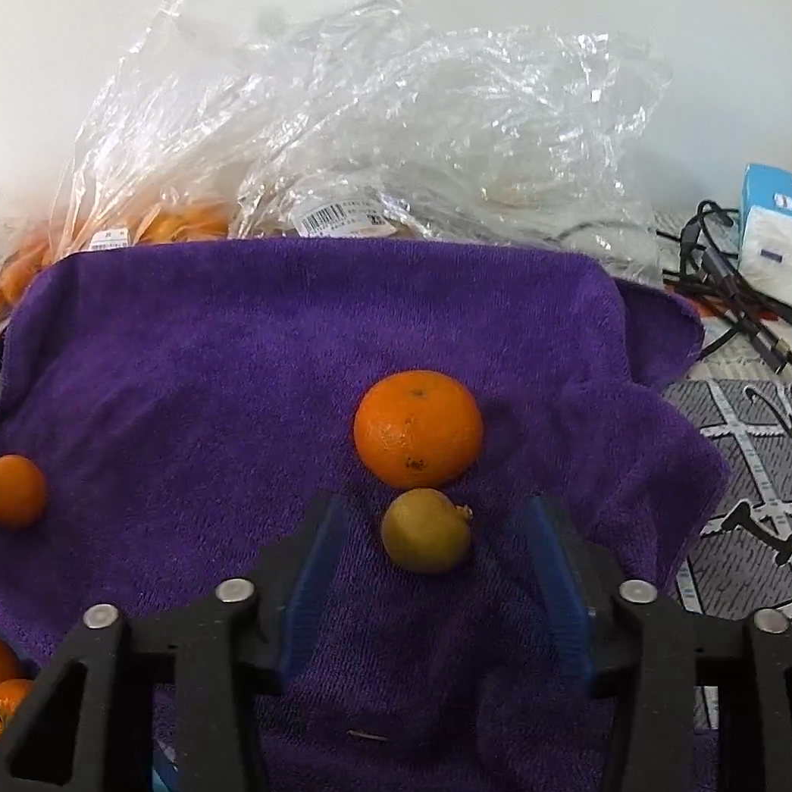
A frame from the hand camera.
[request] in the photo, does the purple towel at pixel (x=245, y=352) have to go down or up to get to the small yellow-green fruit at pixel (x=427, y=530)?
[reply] Down.
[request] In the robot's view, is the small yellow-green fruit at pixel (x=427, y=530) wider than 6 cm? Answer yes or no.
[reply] No.
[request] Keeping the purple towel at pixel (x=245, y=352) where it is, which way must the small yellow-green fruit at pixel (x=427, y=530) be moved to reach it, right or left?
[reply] Left.
